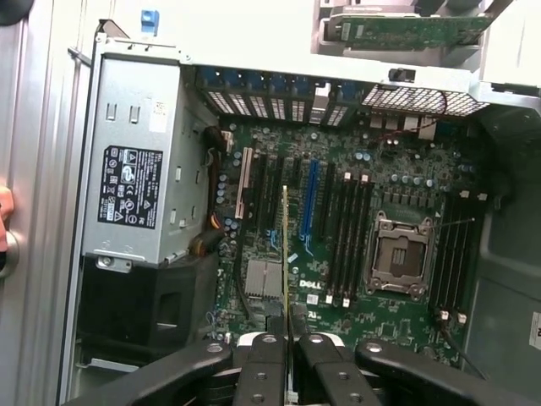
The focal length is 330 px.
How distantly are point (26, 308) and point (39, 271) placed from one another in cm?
5.5

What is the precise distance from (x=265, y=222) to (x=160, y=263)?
6.34 inches

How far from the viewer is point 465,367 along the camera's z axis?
0.389 m

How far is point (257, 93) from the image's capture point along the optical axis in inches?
11.93

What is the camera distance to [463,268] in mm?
394

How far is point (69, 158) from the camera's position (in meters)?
0.444

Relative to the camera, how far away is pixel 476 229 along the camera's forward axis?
0.393m

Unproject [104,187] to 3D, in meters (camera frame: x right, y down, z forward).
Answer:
(-0.136, -0.016, 0.274)

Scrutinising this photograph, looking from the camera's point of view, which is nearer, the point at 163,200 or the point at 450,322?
the point at 163,200

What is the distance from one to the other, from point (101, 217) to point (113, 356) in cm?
12.3

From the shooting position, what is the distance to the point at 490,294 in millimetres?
364

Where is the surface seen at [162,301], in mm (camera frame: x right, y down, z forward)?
(-92, 81, 286)

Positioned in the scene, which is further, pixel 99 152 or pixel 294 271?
pixel 294 271

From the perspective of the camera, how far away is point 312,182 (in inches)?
15.78

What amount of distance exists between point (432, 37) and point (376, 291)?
295mm

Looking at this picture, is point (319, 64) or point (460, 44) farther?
point (460, 44)

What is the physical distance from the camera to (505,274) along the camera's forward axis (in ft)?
1.129
